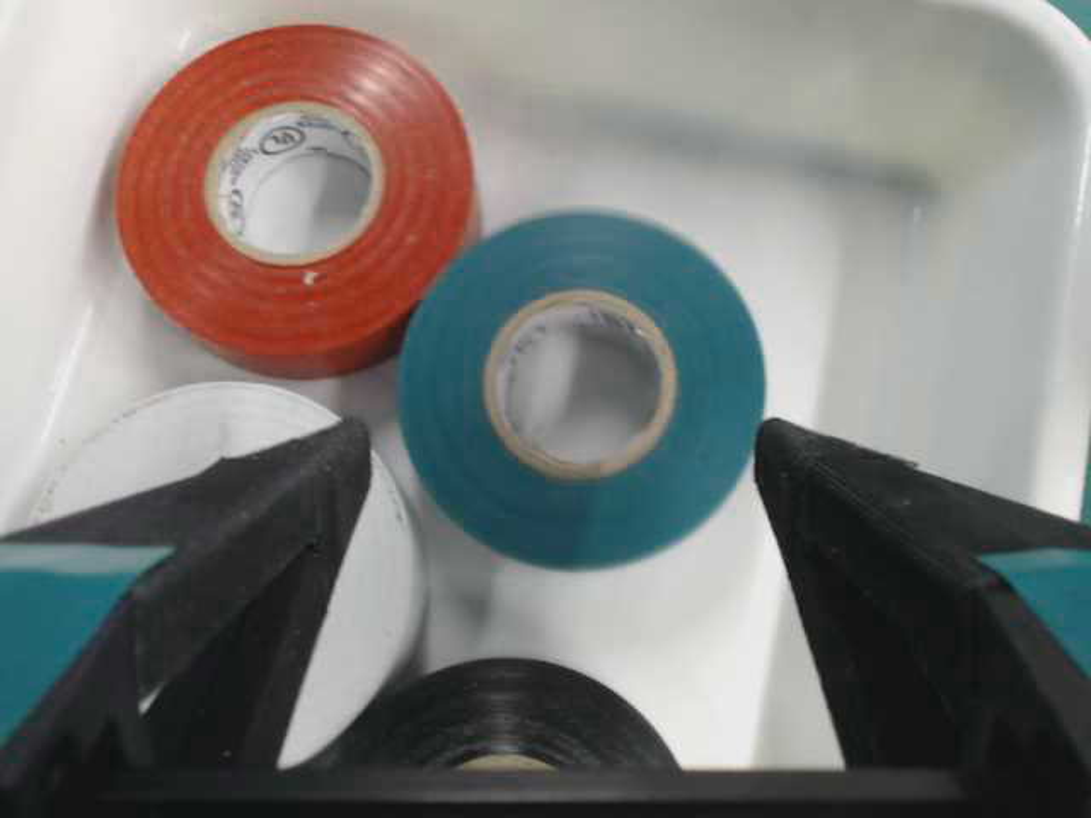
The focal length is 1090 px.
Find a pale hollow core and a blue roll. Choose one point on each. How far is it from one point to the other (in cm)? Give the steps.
Pale hollow core: at (582, 379), depth ≈ 21.9 cm
Blue roll: at (573, 515), depth ≈ 20.4 cm
Gap in the image plane ≈ 2.6 cm
Depth gap = 21.9 − 20.4 = 1.5 cm
Distance = √(gap in the image plane² + depth gap²) = √(2.6² + 1.5²) = 3.0 cm
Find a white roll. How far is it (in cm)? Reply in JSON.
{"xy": [173, 435], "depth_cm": 20.5}
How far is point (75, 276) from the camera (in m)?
0.231
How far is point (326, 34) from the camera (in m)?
0.225
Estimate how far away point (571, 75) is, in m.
0.238
